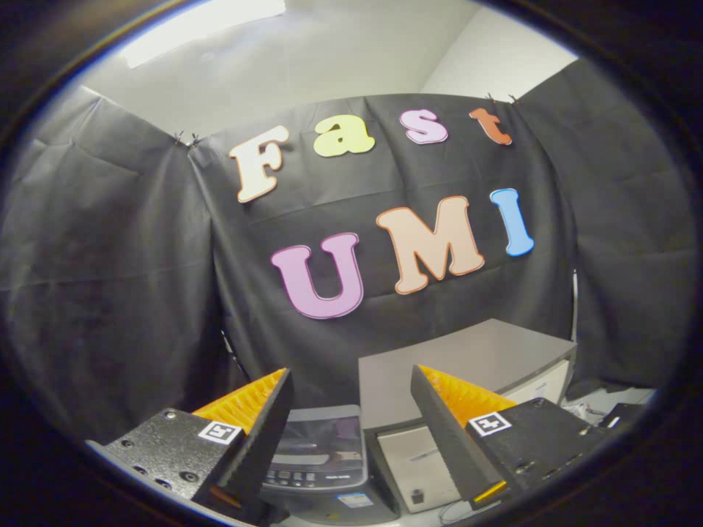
Determine whether the spot at (285, 304) is positioned farther from the camera than the spot at (198, 359).
Answer: yes
Guess how far the spot at (349, 372) is from the lens. Tell me briefly.
Answer: Around 0.651m.
Camera distance of the spot at (200, 210)? Tell me briefly.
Answer: Around 0.701m.
